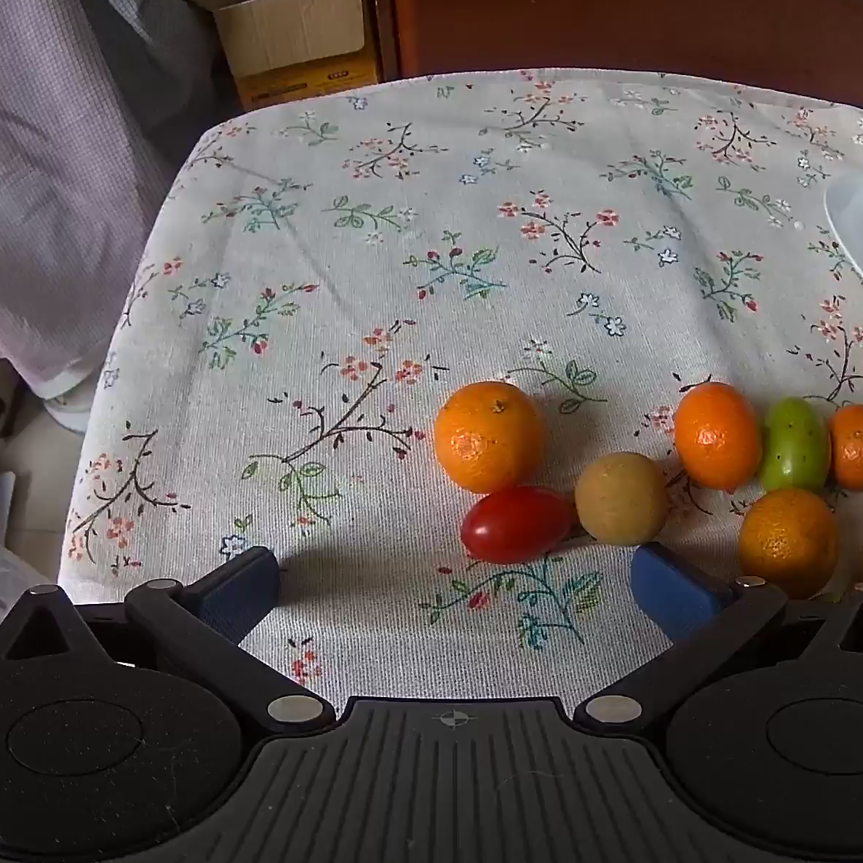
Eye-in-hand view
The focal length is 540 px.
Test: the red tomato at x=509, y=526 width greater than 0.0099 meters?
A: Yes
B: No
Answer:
A
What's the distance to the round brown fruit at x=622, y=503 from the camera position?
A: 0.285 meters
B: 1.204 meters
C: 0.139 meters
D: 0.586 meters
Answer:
C
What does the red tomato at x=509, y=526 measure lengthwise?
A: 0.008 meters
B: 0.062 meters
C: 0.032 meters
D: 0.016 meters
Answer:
C
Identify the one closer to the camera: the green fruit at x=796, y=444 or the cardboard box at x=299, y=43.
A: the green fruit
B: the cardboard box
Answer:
A
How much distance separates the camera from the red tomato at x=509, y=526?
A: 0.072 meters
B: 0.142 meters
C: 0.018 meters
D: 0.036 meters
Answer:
B
